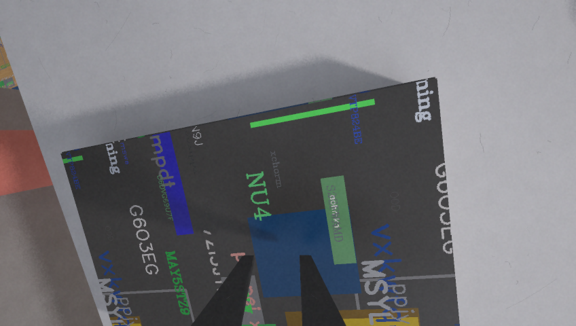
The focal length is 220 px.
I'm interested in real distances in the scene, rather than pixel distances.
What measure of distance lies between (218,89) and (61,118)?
0.14 m

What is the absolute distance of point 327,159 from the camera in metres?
0.13

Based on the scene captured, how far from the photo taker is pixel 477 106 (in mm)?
138

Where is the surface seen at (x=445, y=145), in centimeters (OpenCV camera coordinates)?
(10.1, -1.1, 14.4)

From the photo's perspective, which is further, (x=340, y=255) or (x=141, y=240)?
(x=141, y=240)

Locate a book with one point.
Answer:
[277,210]

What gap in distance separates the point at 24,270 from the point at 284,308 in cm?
55.1

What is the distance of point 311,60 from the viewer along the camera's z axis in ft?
0.49

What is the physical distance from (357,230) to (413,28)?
0.13 meters

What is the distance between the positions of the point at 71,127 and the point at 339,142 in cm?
22.1

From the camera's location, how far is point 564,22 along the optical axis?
12.5 centimetres

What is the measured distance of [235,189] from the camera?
14.1cm

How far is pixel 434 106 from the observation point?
11.6 cm

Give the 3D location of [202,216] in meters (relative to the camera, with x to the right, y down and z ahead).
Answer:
(-0.057, 0.036, 0.147)

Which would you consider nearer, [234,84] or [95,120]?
[234,84]

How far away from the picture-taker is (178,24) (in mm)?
160

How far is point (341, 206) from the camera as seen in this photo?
13.1 cm

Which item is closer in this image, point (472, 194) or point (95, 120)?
point (472, 194)
